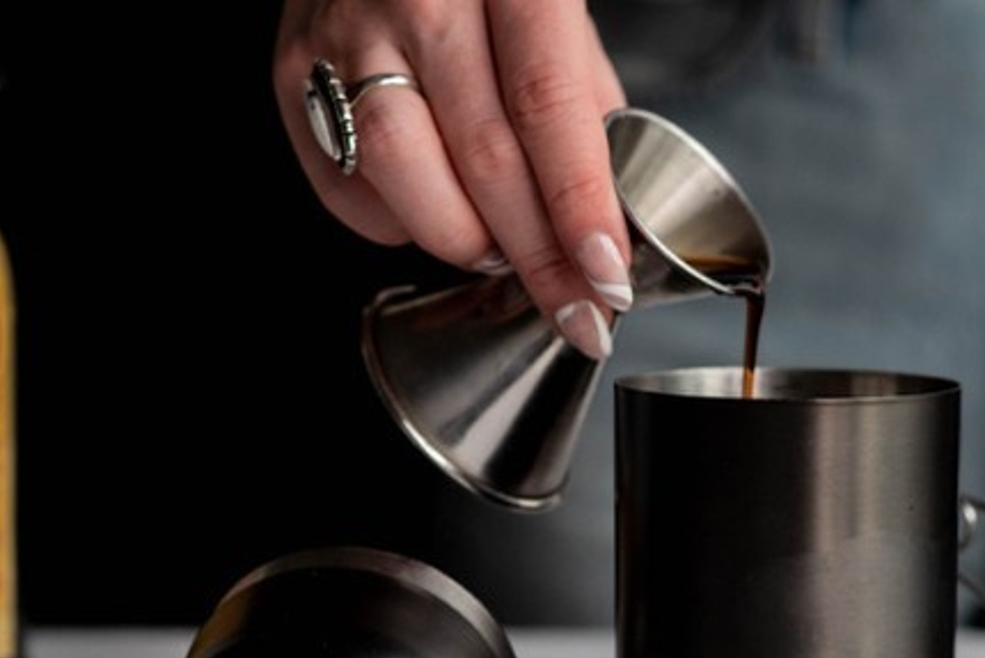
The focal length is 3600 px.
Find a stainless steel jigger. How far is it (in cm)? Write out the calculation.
Position in the image: (516, 356)
Edges: (415, 443), (727, 173)
Size in pixels = √((727 − 415)² + (443 − 173)²) = 413 px
True size ≈ 11.2 cm
Distance = focal length × true size / size in pixels = 3600 × 11.2 / 413 = 97.6 cm
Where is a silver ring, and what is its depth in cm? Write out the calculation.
Position in the image: (340, 108)
Edges: (321, 150), (372, 74)
Size in pixels = √((372 − 321)² + (150 − 74)²) = 92 px
True size ≈ 2.5 cm
Distance = focal length × true size / size in pixels = 3600 × 2.5 / 92 = 97.8 cm
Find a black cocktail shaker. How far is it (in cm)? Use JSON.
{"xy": [786, 647], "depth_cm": 90.6}
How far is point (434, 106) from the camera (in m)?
1.003
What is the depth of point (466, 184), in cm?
99.1
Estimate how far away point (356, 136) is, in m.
0.993
